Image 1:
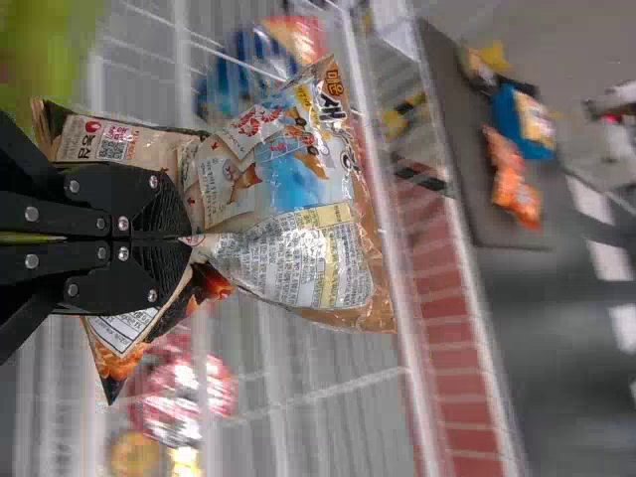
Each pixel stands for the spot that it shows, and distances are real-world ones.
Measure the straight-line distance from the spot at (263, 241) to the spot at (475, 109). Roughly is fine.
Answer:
4 feet
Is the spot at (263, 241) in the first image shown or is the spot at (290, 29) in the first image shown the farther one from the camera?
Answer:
the spot at (290, 29) in the first image shown
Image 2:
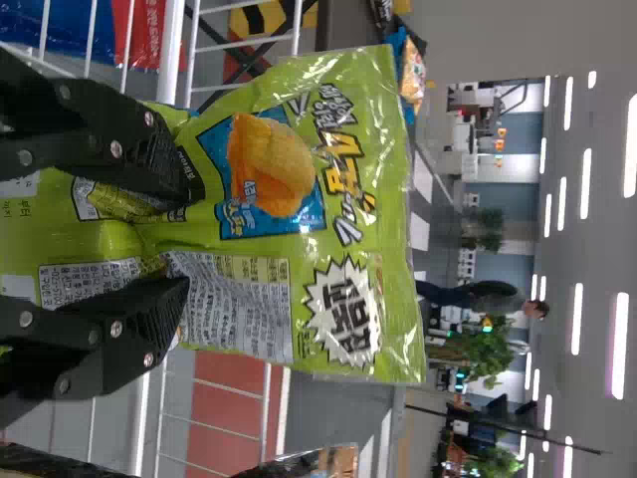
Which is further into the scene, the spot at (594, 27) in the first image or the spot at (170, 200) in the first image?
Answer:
the spot at (594, 27) in the first image
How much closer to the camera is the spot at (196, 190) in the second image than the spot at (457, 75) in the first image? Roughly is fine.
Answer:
4 feet
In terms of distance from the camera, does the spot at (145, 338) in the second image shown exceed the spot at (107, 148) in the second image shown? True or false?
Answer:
true
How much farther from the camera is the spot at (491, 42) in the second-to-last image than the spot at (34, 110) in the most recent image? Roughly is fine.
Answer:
5 feet
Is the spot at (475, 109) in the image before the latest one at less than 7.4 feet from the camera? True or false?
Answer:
true
